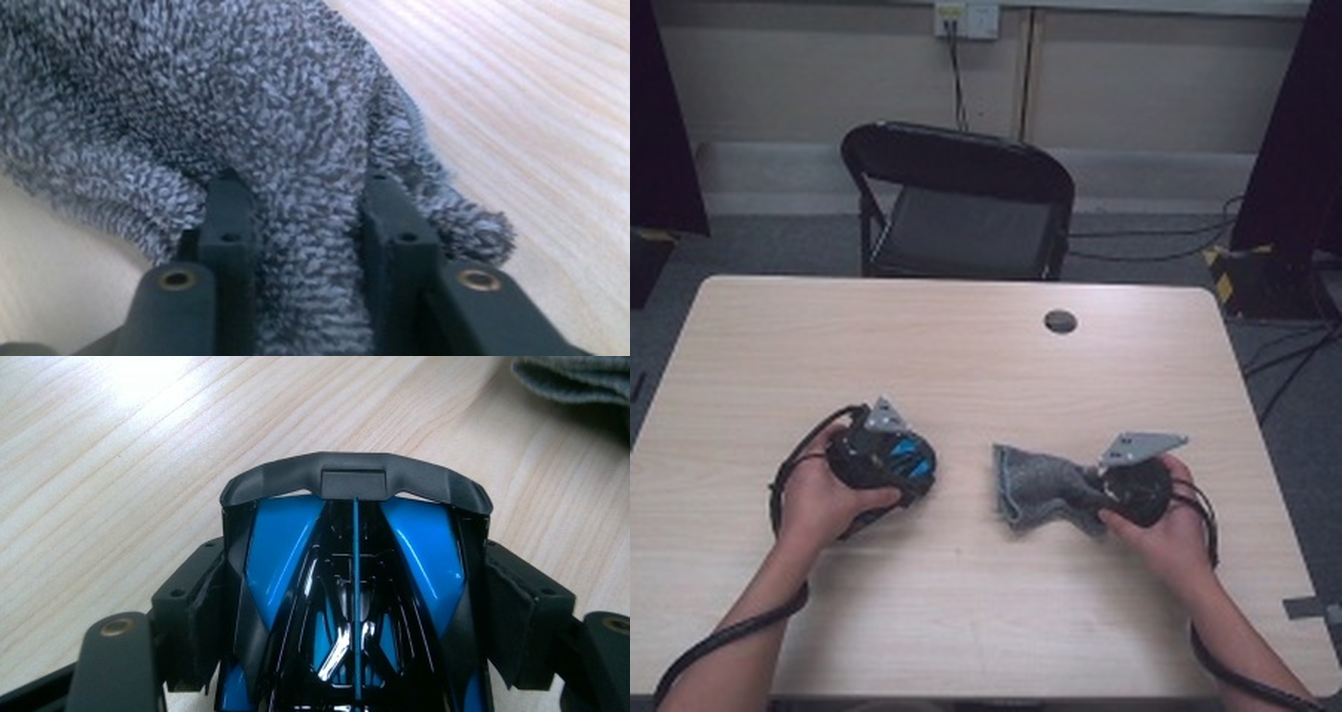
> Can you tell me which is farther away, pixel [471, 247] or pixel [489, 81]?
Pixel [489, 81]
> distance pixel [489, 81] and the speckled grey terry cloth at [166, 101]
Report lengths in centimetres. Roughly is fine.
10 cm
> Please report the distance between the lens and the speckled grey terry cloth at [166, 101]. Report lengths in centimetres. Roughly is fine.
9 cm
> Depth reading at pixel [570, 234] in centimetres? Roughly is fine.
13 cm
